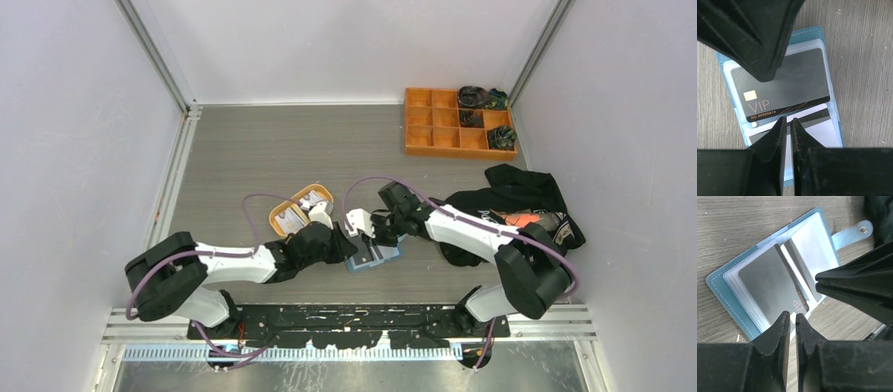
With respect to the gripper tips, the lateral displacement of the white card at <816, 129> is 0.029 m right.
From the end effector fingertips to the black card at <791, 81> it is 0.039 m.
